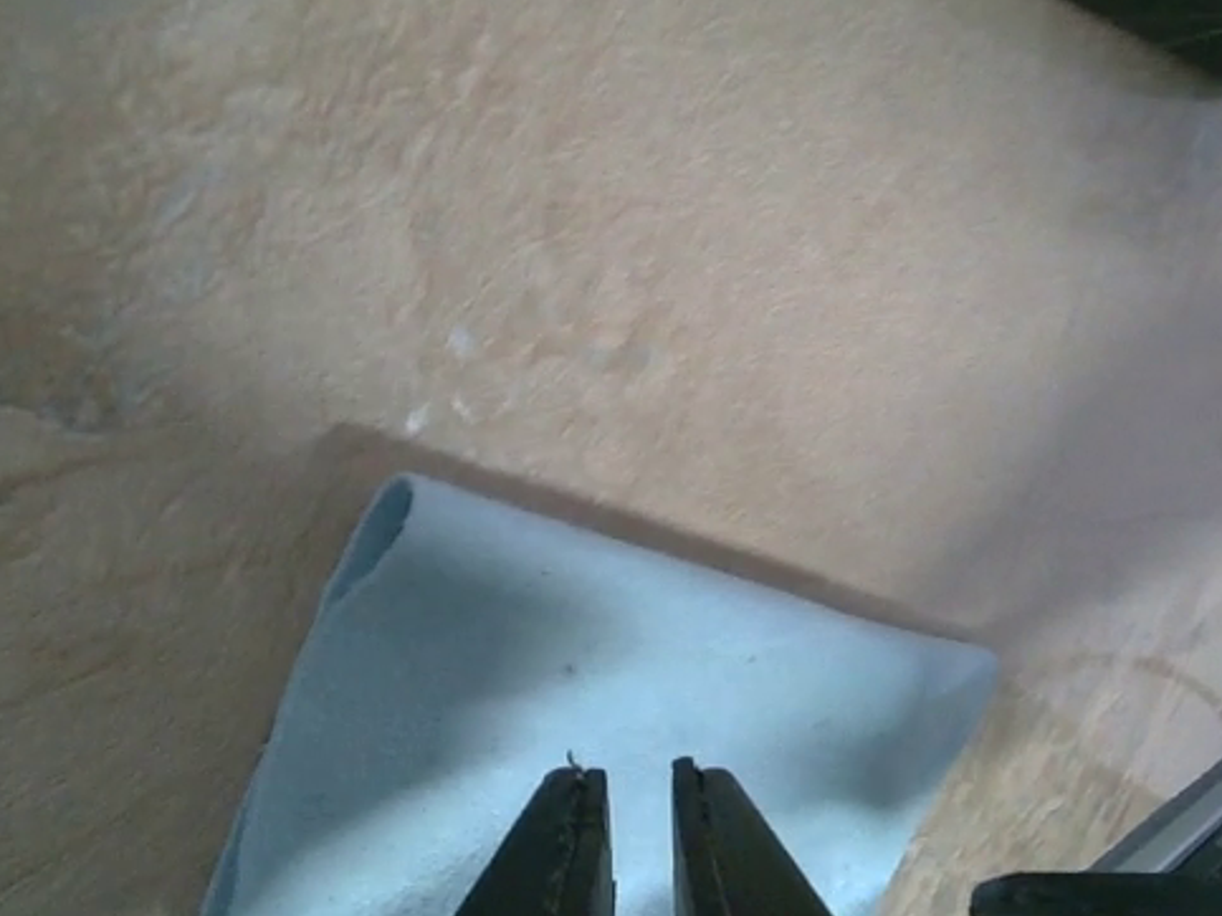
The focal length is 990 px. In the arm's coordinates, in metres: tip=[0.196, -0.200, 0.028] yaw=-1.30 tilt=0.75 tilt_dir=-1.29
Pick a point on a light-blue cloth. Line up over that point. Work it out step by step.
Light-blue cloth: at (489, 643)
Spot straight below the gripper: (531, 733)
Offset right in the picture ≈ -0.004 m
Offset up in the picture ≈ 0.013 m
Picture right, in the arm's axes = (cos(yaw), sin(yaw)) = (cos(-1.30), sin(-1.30)) = (0.267, -0.964)
Picture up, in the arm's axes = (-sin(yaw), cos(yaw)) = (0.964, 0.267)
Move = offset right × picture right + offset up × picture up = -0.004 × (0.267, -0.964) + 0.013 × (0.964, 0.267) = (0.011, 0.007) m
New position = tip + move = (0.196, -0.200) + (0.011, 0.007) = (0.207, -0.193) m
Distance to move = √(0.011² + 0.007²) = 0.013 m
Lined up to begin with (within 0.02 m)? 0.013 < 0.02, so yes
